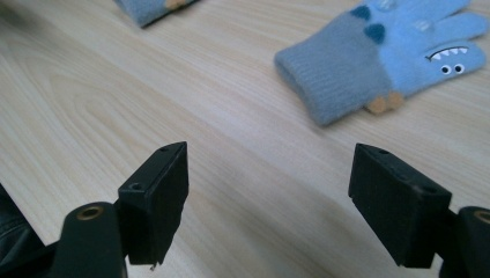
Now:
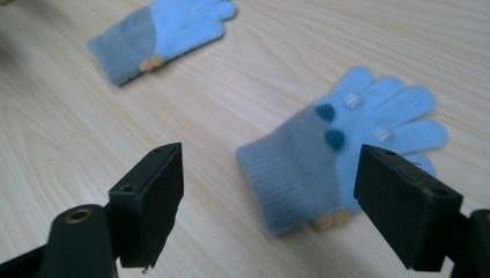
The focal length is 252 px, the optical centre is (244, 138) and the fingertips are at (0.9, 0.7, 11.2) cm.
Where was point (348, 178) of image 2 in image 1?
[396, 66]
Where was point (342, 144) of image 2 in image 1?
[383, 39]
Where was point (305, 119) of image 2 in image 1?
[341, 22]
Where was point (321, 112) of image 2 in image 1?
[357, 13]
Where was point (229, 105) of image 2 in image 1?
[258, 30]
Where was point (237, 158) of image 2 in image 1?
[276, 63]
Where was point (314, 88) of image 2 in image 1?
[341, 5]
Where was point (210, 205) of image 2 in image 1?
[252, 112]
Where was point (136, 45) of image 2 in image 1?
out of view
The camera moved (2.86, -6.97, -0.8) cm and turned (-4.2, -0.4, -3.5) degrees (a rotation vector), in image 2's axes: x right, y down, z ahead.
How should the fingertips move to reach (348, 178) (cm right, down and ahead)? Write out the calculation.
Same point in image 1: (396, 66)
Lens distortion: small
Corrected for the turn = (396, 66) rotated by (4.2, 0.4, 3.5) degrees = (407, 55)
Parallax in y = 55 - 178 = -123 px
Pixels from centre = 55 - 138 = -83 px
Depth = (focal length * move down - pixels from centre * move ahead) / parallax = (252 * (-6.97) - (-83) * (-0.8)) / (-123) = (-1756.44 - 66.4) / (-123) = -1822.84 / (-123) = 14.8 cm
Right of the camera = (x - centre x) * depth / focal length = (348 - 244) * 14.8 / 252 = 6.1 cm
Down from the camera = (y - centre y) * depth / focal length = (178 - 138) * 14.8 / 252 = 2.3 cm
Offset = (right, down, depth) - fingertips = (6.1, 2.3, 14.8) - (0.9, 0.7, 11.2) = (5.2, 1.6, 3.6) cm
Between the fingers? no
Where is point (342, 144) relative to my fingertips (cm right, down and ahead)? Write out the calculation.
Same point in image 1: (383, 39)
Lens distortion: small
Corrected for the turn = (383, 39) rotated by (4.2, 0.4, 3.5) degrees = (396, 26)
Parallax in y = 26 - 144 = -118 px
Pixels from centre = 26 - 138 = -112 px
Depth = (focal length * move down - pixels from centre * move ahead) / parallax = (252 * (-6.97) - (-112) * (-0.8)) / (-118) = (-1756.44 - 89.6) / (-118) = -1846.04 / (-118) = 15.6 cm
Right of the camera = (x - centre x) * depth / focal length = (342 - 244) * 15.6 / 252 = 6.1 cm
Down from the camera = (y - centre y) * depth / focal length = (144 - 138) * 15.6 / 252 = 0.4 cm
Offset = (right, down, depth) - fingertips = (6.1, 0.4, 15.6) - (0.9, 0.7, 11.2) = (5.2, -0.3, 4.4) cm
Between the fingers? no
